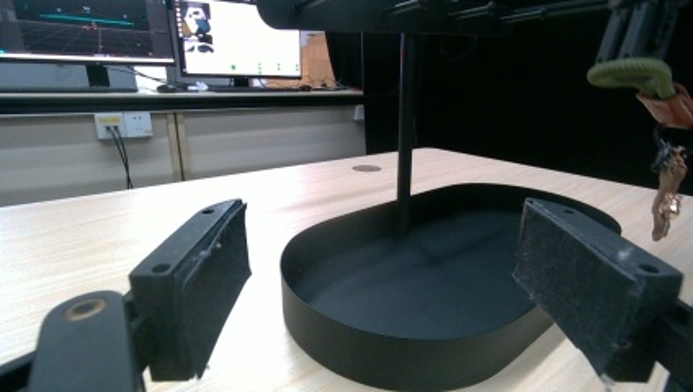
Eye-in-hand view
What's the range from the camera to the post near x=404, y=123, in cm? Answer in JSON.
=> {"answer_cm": 29.7}
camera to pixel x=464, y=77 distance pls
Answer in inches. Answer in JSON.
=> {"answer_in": 45.1}
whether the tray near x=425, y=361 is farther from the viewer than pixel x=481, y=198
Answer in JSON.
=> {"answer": false}
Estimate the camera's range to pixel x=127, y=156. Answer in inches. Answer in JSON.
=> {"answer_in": 49.9}
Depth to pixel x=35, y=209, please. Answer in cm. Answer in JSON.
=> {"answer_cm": 40.1}
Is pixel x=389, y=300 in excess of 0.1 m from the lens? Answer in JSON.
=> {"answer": true}
